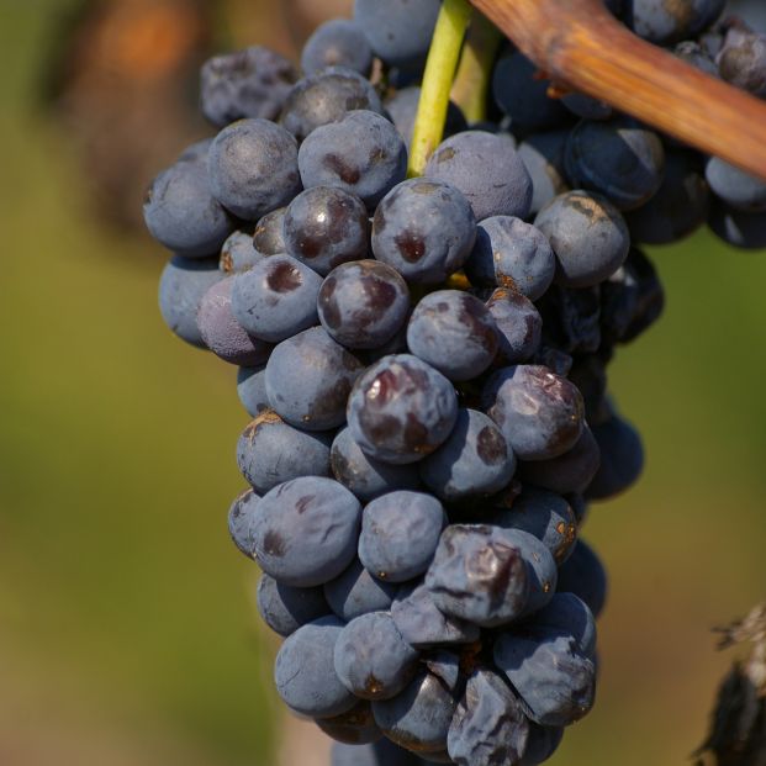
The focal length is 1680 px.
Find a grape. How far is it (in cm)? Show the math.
Pixel: (484, 173)
Edges: (439, 144), (531, 204)
Size in the image = √((531 - 439)² + (204 - 144)²) = 110 px
Real size ≈ 1.4 cm
Distance from the camera = focal length × real size / size in the image = 1680 × 1.4 / 110 = 21.4 cm
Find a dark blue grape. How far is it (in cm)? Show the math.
Pixel: (355, 157)
Edges: (299, 156), (406, 157)
Size in the image = √((406 - 299)² + (157 - 156)²) = 107 px
Real size ≈ 1.4 cm
Distance from the camera = focal length × real size / size in the image = 1680 × 1.4 / 107 = 22.0 cm
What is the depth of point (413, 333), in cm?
20.8
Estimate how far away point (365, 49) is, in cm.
24.7
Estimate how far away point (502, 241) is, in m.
0.22
